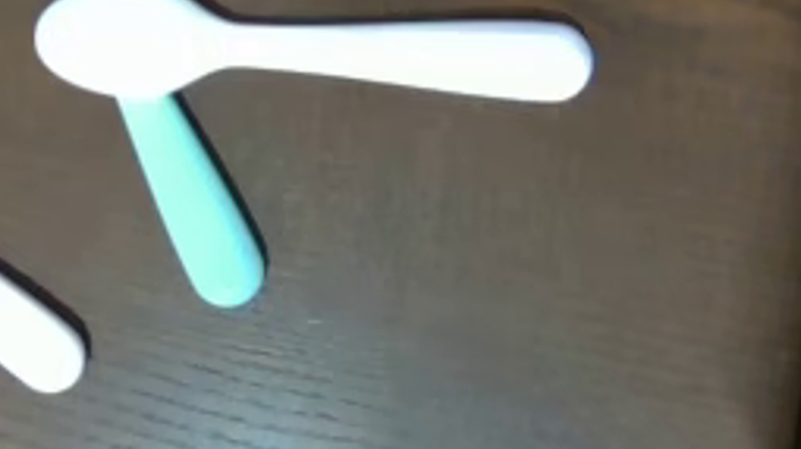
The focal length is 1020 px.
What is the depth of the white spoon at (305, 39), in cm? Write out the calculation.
Real span ≈ 15.9 cm
Endpoints: (36, 36), (588, 44)
Span in pixels = √((588 − 36)² + (44 − 36)²) = 552 px
Depth = focal length × real span / span in pixels = 1020 × 15.9 / 552 = 29.4 cm
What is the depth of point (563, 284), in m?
0.299
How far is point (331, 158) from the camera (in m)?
0.300
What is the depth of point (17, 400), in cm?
31.1
